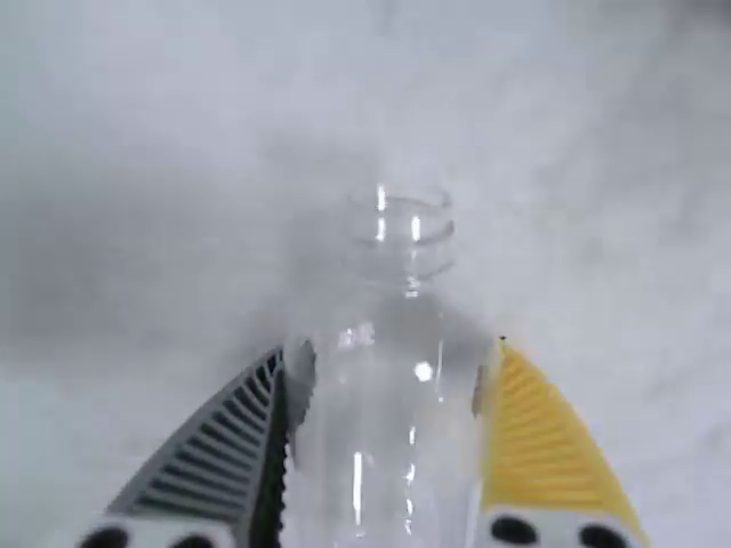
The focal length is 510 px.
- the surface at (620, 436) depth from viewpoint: 14.9 cm
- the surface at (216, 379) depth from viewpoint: 13.4 cm
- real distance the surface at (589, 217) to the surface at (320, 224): 6.0 cm
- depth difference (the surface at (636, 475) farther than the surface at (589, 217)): 4.2 cm
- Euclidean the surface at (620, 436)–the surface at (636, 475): 1.9 cm
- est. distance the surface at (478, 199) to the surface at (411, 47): 3.4 cm
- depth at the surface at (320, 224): 11.4 cm
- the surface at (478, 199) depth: 11.2 cm
